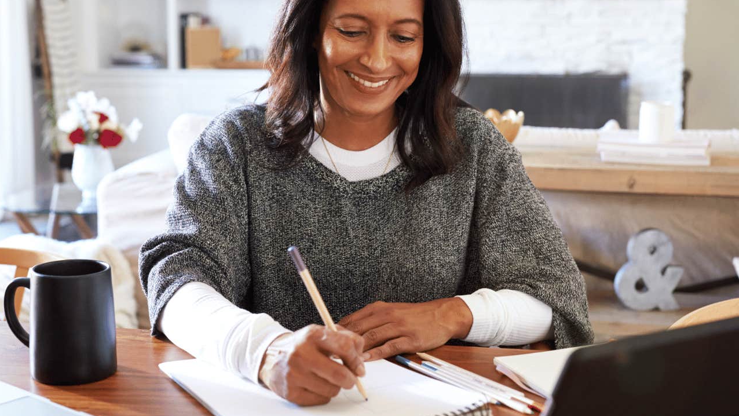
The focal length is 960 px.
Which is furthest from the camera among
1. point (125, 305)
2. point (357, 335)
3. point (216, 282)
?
point (125, 305)

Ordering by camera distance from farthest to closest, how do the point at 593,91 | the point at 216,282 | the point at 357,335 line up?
1. the point at 593,91
2. the point at 216,282
3. the point at 357,335

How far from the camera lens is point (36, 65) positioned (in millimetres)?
5555

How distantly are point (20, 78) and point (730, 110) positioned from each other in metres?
4.02

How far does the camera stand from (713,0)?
562cm

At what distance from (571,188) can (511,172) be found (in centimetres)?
127

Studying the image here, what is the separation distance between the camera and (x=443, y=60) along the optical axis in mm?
1285

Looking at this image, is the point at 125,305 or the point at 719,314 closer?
the point at 719,314

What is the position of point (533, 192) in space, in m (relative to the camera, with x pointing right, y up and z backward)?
(0.22, 0.02, -1.29)

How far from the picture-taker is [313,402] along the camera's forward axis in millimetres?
821

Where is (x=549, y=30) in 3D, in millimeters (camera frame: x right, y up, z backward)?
(1008, 991, -5452)

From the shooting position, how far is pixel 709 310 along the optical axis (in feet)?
3.85

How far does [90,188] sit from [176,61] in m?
2.34

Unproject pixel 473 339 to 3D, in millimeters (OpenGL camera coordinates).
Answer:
(120, -151, -1115)

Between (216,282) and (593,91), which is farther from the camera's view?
(593,91)

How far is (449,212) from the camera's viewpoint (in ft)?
4.16

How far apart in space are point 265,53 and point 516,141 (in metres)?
1.72

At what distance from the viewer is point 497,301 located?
114cm

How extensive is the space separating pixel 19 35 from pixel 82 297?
463cm

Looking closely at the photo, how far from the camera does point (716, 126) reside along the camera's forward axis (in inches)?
227

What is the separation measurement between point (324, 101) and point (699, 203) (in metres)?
1.68

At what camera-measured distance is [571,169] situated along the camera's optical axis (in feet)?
8.15

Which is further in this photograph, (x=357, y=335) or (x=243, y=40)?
(x=243, y=40)
